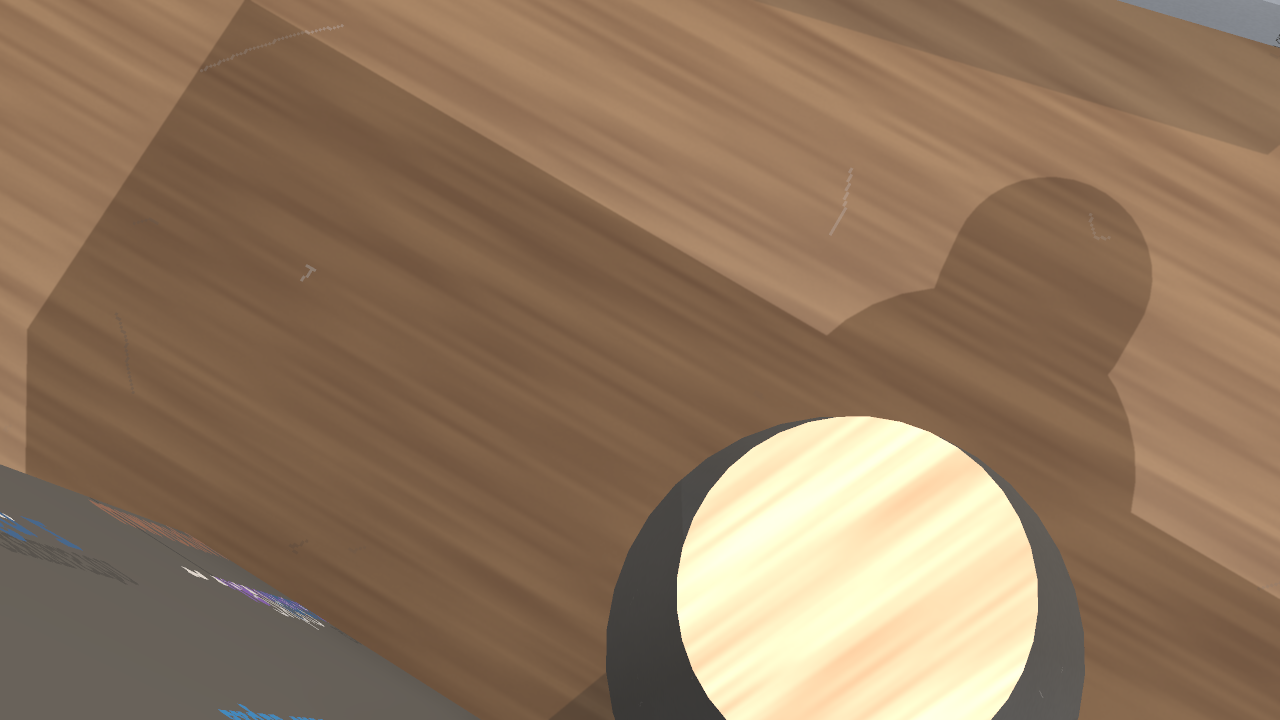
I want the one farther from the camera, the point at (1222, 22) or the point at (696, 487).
the point at (1222, 22)
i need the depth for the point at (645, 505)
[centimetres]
approx. 41.5 cm
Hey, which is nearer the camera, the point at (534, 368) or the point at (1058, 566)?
the point at (1058, 566)
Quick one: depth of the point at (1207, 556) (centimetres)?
approx. 40.5 cm
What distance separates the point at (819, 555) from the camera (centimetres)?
approx. 18.0 cm
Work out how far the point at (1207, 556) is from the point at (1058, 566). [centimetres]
approx. 14.9 cm
